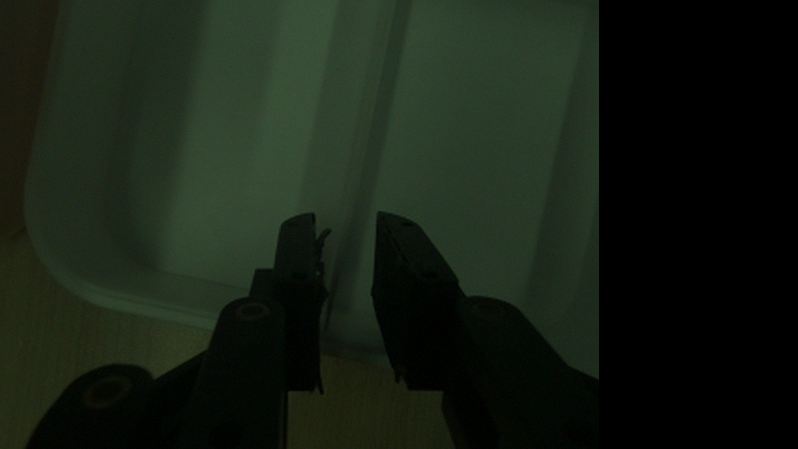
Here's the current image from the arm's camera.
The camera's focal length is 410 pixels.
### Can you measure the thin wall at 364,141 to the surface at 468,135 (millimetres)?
32

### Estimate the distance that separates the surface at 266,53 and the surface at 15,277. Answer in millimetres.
107

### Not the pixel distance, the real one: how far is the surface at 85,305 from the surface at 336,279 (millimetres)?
81

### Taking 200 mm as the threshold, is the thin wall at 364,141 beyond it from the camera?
no

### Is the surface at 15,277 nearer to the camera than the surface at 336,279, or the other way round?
surface at 336,279

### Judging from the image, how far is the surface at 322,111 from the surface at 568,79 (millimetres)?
74

